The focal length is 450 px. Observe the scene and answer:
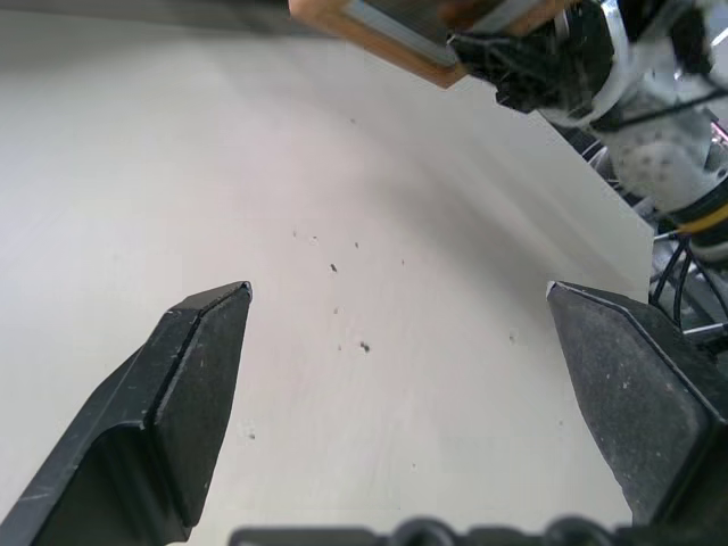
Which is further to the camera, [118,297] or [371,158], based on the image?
[371,158]

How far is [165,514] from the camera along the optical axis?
6.7 cm

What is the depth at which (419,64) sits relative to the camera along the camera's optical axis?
24.1 cm

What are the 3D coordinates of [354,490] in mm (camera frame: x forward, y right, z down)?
(167, -4, 81)

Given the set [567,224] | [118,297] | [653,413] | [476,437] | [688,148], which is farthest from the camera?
[567,224]

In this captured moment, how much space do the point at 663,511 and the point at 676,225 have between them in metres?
0.343

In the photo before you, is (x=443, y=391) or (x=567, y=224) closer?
(x=443, y=391)

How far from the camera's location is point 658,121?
0.284 metres

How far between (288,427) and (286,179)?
0.464 feet

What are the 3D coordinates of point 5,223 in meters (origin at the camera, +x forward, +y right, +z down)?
(0.159, -0.129, -0.019)

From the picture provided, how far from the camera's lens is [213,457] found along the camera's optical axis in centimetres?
7.9

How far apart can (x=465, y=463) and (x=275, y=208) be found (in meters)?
0.155

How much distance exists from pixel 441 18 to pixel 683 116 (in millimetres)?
181

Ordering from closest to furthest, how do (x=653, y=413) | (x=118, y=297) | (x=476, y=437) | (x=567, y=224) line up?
(x=653, y=413) → (x=118, y=297) → (x=476, y=437) → (x=567, y=224)

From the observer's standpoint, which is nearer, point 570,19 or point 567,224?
point 570,19

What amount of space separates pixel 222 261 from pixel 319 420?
8.1 centimetres

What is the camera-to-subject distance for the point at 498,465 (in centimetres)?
20.9

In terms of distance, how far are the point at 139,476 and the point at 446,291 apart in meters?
0.223

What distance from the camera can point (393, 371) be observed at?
0.697ft

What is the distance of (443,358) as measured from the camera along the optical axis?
0.235m

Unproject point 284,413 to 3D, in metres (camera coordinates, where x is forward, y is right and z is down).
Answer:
(0.172, -0.030, 0.053)

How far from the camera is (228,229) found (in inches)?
8.31

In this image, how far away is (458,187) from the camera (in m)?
0.356
